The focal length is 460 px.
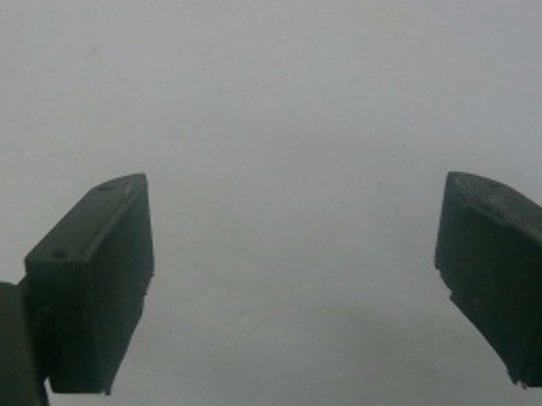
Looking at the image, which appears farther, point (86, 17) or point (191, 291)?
point (86, 17)

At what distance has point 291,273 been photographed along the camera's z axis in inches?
5.40

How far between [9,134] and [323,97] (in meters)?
0.120

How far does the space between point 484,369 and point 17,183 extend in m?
0.159

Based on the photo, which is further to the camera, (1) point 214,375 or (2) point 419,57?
(2) point 419,57

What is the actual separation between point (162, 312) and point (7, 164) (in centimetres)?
8.4

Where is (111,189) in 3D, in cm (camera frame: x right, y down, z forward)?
(-3.3, -0.3, 9.3)

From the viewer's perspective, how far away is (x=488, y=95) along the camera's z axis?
0.574 feet

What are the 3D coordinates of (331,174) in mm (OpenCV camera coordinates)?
(21, -10, 157)

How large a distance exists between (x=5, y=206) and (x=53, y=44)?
84 millimetres

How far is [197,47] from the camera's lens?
0.193 meters

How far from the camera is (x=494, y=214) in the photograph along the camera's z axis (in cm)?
8.3

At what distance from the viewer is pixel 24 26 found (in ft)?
0.669

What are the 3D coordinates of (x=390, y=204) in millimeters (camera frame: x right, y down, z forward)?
(39, 0, 150)

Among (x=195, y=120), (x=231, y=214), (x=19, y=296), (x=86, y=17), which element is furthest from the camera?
(x=86, y=17)

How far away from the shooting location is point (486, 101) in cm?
17.3

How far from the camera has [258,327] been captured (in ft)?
0.421

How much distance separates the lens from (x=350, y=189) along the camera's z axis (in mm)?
153

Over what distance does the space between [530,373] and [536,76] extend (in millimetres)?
143

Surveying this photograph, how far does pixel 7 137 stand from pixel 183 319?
10.2 centimetres

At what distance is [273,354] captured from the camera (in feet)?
0.407

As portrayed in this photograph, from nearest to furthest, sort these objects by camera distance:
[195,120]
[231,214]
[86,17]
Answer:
[231,214] → [195,120] → [86,17]

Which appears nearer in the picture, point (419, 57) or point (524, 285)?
point (524, 285)
